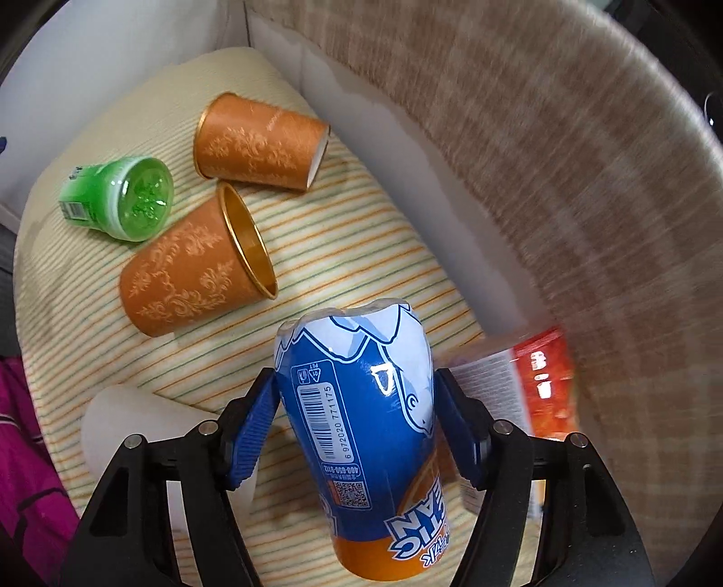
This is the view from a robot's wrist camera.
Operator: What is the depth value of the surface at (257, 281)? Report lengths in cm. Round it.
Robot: The camera sees the surface at (257, 281) at a depth of 12 cm.
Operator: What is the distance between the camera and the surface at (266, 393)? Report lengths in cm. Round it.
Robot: The depth of the surface at (266, 393) is 10 cm.
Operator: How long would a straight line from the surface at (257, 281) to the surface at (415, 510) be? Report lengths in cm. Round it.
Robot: The direct distance between the surface at (257, 281) and the surface at (415, 510) works out to 11 cm.
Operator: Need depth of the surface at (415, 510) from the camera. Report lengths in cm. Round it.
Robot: The surface at (415, 510) sits 8 cm from the camera.
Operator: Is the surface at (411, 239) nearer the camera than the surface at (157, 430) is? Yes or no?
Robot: no
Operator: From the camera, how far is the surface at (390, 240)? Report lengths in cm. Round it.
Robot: Relative to the camera, the surface at (390, 240) sits at a depth of 19 cm.
